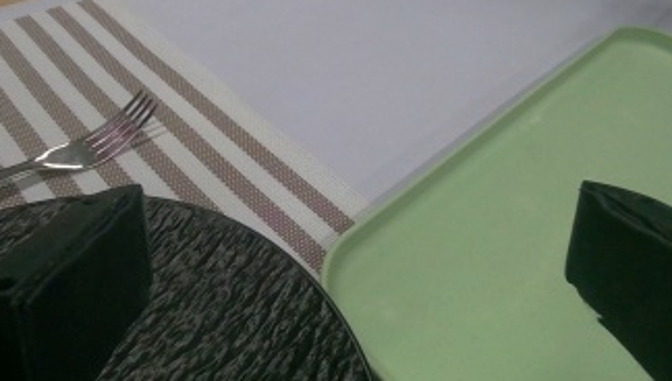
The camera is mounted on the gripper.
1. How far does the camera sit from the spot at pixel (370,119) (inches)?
Looks like 11.0 in.
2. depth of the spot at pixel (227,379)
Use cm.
I'd say 15.6 cm.
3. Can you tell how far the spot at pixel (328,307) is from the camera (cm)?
Roughly 16.7 cm from the viewpoint.
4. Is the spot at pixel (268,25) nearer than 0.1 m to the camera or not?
no
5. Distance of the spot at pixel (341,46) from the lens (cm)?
That's 33.3 cm.
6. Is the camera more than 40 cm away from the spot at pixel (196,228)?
no
